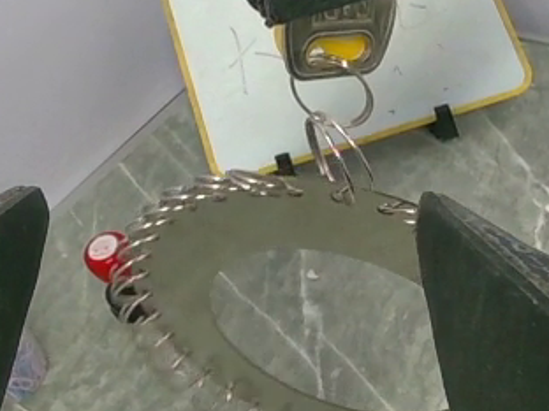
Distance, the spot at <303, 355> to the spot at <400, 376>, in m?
0.070 m
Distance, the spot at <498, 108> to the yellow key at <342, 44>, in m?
0.539 m
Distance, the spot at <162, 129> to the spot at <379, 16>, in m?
0.603 m
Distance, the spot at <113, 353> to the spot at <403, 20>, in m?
0.383 m
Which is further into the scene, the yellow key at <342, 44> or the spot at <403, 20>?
The spot at <403, 20>
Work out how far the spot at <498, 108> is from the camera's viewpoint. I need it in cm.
63.5 cm
